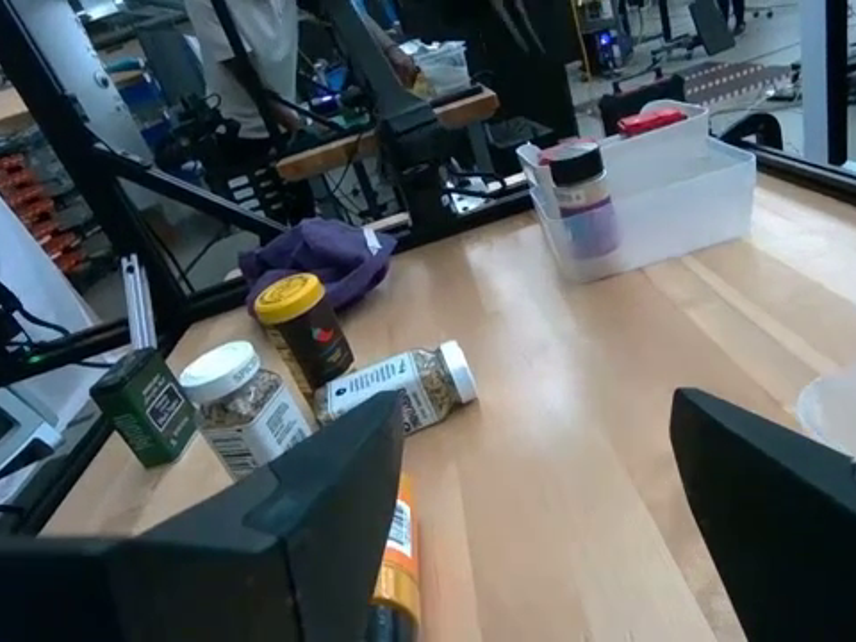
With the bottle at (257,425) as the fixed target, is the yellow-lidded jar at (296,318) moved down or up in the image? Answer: down
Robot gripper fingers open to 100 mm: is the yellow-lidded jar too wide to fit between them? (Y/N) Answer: N
